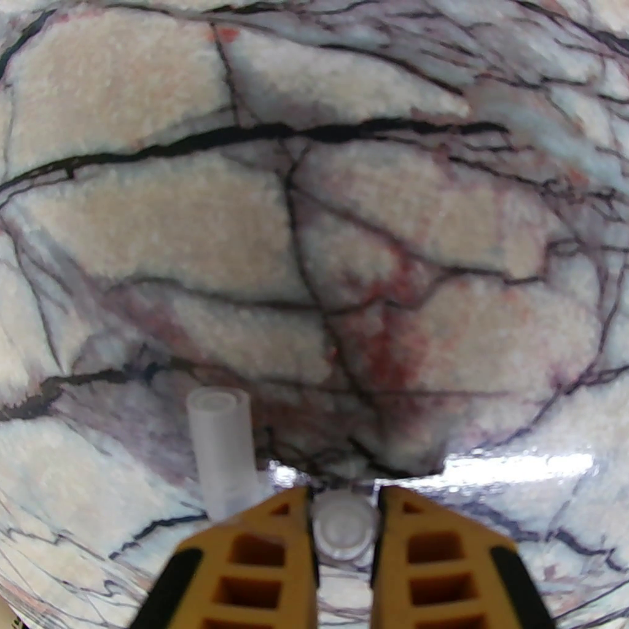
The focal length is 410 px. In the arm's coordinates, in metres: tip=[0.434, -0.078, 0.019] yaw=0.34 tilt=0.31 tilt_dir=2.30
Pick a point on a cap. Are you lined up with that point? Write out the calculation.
Cap: pixel (344, 531)
Spot straight below the gripper: (326, 470)
Offset right in the picture ≈ 0.007 m
Offset up in the picture ≈ 0.004 m
Picture right, in the arm's axes = (cos(yaw), sin(yaw)) = (cos(0.34), sin(0.34)) = (0.943, 0.333)
Picture up, in the arm's axes = (-sin(yaw), cos(yaw)) = (-0.333, 0.943)
Move = offset right · picture right + offset up · picture up = 0.007 · (0.943, 0.333) + 0.004 · (-0.333, 0.943) = (0.005, 0.006) m
New position = tip + move = (0.434, -0.078) + (0.005, 0.006) = (0.439, -0.072) m
Distance to move = √(0.005² + 0.006²) = 0.008 m
Lined up (within 0.02 m)? 0.008 < 0.02, so yes
